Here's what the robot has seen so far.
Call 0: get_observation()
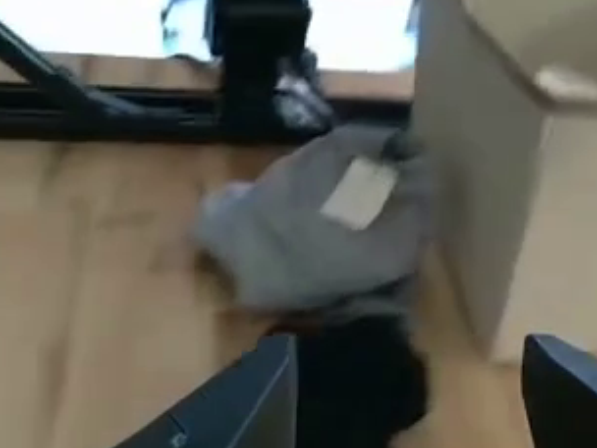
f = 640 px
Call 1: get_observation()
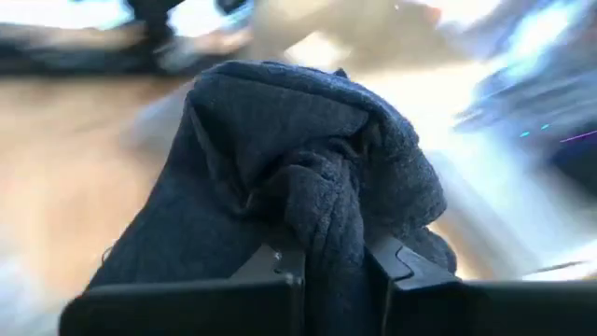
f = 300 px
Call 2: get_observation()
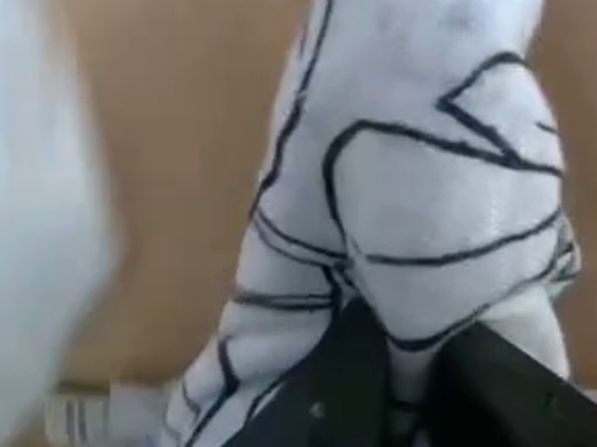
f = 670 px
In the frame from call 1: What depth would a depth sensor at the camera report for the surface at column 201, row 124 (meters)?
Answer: 0.122 metres
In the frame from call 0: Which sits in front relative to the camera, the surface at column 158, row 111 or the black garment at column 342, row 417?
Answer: the black garment at column 342, row 417
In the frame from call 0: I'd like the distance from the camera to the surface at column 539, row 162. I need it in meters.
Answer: 0.321 metres
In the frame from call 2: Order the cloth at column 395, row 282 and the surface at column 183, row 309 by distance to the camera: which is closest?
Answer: the cloth at column 395, row 282
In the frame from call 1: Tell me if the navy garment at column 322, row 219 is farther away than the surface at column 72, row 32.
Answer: no
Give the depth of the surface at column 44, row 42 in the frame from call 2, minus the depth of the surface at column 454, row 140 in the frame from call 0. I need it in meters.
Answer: -0.339 metres
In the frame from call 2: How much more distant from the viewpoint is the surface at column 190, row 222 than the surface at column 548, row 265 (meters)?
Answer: 0.043 metres
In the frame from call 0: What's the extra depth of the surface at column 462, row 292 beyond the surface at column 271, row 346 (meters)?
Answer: 0.369 metres
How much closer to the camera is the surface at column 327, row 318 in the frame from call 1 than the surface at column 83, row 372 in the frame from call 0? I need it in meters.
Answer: 0.323 metres
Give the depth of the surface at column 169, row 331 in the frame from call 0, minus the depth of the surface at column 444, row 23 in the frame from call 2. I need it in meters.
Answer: 0.345 metres
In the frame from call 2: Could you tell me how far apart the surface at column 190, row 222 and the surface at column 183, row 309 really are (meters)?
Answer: 0.020 metres
